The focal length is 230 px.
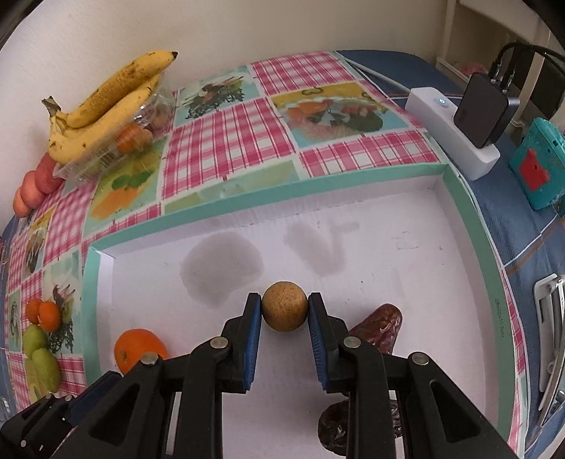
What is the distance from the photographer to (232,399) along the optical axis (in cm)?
11.1

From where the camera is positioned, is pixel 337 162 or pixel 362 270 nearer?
pixel 362 270

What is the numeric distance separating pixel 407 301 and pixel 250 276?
0.103 meters

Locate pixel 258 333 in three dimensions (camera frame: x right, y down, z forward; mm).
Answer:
(-11, 48, 97)

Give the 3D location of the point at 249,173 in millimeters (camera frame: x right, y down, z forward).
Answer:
(-26, -45, 178)

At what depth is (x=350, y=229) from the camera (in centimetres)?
14.9

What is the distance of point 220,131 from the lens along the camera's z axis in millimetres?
215

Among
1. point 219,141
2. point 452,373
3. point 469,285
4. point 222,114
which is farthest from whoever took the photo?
point 222,114

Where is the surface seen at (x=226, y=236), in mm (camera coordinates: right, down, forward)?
(-40, 4, 159)

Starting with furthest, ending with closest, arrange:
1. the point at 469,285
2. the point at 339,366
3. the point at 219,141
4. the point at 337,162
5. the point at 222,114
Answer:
1. the point at 222,114
2. the point at 219,141
3. the point at 337,162
4. the point at 469,285
5. the point at 339,366

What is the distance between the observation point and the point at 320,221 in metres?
0.154

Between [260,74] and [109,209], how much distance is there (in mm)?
265

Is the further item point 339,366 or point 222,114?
point 222,114

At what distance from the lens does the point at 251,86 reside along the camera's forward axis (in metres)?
0.260

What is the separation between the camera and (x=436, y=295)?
4.77 inches

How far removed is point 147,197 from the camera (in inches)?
7.35

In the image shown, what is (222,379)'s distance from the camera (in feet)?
0.203

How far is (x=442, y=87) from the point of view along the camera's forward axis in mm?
236

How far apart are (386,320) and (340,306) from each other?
0.032 m

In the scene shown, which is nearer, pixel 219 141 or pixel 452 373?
pixel 452 373

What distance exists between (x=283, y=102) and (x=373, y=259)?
0.196m

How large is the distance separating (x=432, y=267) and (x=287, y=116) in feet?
0.618

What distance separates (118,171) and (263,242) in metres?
0.219
